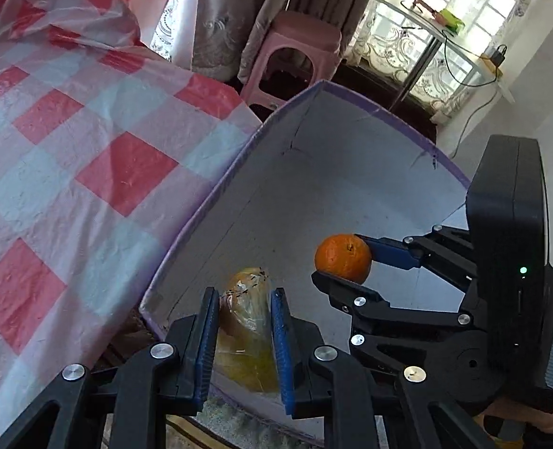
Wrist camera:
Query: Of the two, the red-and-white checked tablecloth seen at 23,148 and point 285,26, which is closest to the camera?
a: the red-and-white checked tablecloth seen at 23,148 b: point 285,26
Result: a
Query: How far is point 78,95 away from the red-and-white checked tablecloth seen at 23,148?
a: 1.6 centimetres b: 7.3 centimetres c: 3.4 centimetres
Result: b
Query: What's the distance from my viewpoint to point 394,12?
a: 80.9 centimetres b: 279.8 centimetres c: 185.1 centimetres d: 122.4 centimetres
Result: d
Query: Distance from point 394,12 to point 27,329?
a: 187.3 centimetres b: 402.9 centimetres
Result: a
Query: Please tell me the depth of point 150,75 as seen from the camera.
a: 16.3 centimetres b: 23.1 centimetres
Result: b
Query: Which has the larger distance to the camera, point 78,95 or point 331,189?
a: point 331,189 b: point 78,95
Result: a
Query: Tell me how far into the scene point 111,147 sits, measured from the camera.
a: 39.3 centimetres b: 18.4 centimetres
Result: b
